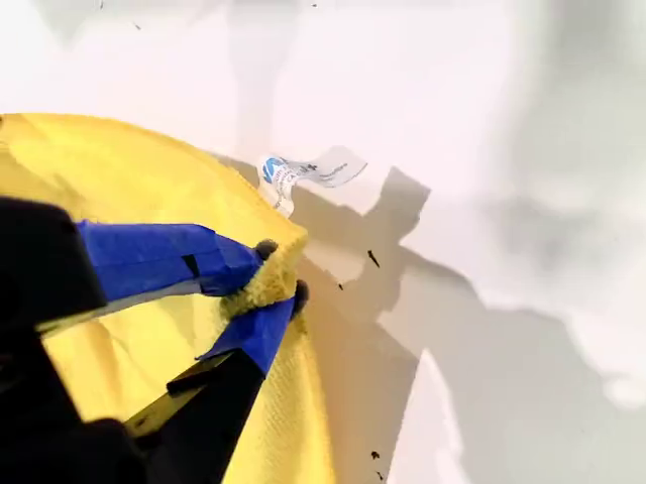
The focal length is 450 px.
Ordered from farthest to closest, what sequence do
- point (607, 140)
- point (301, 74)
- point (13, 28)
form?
point (13, 28)
point (301, 74)
point (607, 140)

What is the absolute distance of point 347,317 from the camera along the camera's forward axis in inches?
8.16

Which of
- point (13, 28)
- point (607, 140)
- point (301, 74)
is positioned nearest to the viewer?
point (607, 140)

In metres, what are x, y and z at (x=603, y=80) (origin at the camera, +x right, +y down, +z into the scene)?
(0.093, -0.054, 0.154)

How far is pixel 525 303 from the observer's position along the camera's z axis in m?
0.167

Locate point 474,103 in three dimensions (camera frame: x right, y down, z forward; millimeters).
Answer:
(57, -53, 175)

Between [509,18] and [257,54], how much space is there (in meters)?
0.122

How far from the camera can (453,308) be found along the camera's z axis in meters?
0.183

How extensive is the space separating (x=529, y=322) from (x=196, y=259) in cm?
12.6

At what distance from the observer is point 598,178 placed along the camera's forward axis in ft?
0.507

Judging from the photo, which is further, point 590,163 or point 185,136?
point 185,136

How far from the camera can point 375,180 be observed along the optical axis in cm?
19.9

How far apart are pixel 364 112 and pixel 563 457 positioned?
6.08 inches

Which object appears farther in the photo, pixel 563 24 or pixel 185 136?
pixel 185 136

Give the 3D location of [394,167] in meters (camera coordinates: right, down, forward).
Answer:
(0.029, -0.032, 0.194)

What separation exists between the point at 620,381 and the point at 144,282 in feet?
0.495

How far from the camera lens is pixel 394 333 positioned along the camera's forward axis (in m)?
0.196

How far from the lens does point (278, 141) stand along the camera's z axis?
0.229 meters

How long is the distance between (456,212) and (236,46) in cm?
14.9

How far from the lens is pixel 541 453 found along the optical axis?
0.166 meters

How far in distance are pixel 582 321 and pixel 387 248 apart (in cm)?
7.7

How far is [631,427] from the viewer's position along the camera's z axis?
0.488 feet

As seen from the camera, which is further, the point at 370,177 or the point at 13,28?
the point at 13,28
